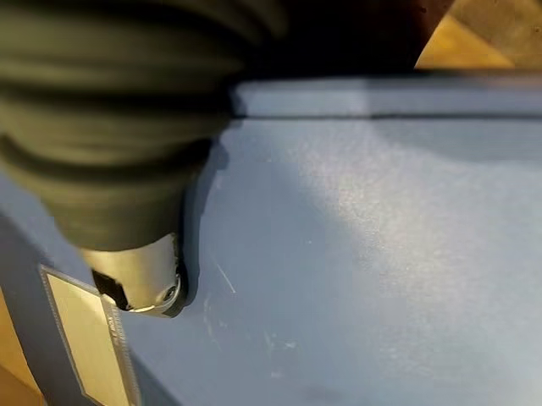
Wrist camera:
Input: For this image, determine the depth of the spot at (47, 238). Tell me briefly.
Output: Relative to the camera, the spot at (47, 238) sits at a depth of 17.0cm.
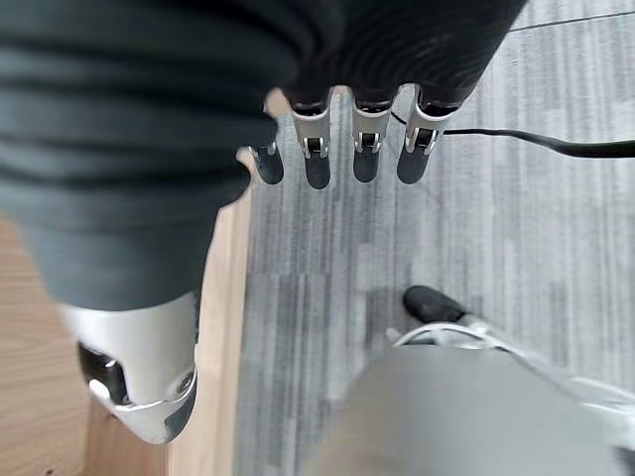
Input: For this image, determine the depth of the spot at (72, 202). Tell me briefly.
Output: Relative to the camera, the spot at (72, 202) sits at a depth of 5.2cm.
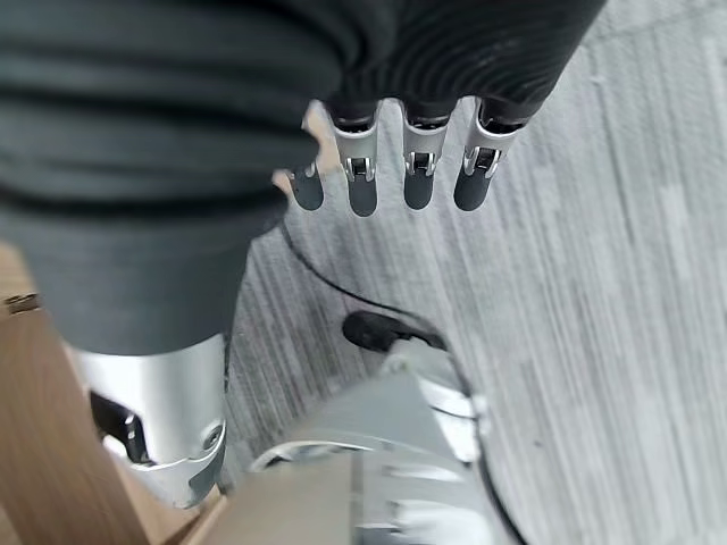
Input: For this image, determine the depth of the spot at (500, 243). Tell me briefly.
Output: Relative to the camera, the spot at (500, 243) sits at a depth of 61.2cm.
